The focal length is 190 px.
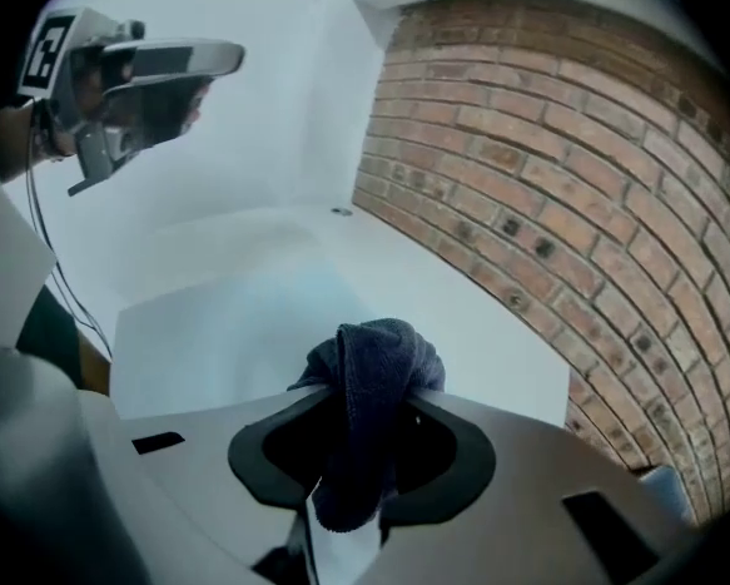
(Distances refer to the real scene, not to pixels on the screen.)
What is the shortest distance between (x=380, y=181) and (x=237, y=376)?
592 mm

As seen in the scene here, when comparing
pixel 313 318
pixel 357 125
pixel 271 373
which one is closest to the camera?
pixel 271 373

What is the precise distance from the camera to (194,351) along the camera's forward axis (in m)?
0.163

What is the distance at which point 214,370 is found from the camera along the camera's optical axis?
15.7cm

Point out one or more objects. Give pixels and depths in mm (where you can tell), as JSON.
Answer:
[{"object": "brick wall", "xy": [555, 163]}, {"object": "pale flat panel", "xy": [224, 331], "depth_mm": 192}, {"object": "dark blue cloth", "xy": [375, 362], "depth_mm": 89}, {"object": "white tabletop", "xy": [481, 311], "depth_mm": 334}]

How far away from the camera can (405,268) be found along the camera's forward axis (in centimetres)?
38.5

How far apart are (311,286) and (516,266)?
39.8 centimetres

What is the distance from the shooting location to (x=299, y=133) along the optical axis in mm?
415

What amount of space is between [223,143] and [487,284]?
2.373 ft

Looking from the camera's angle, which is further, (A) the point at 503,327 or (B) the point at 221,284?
(A) the point at 503,327

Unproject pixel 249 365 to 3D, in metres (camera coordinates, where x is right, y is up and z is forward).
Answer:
(-0.121, -0.077, 0.173)

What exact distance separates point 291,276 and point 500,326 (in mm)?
386

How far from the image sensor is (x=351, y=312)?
0.861 feet

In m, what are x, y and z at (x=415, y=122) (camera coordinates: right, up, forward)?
(0.132, 0.439, 0.381)

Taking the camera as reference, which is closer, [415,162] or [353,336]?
[353,336]

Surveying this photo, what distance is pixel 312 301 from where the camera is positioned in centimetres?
26.2

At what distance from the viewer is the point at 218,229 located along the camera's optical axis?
0.354 meters

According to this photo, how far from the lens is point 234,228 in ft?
1.212
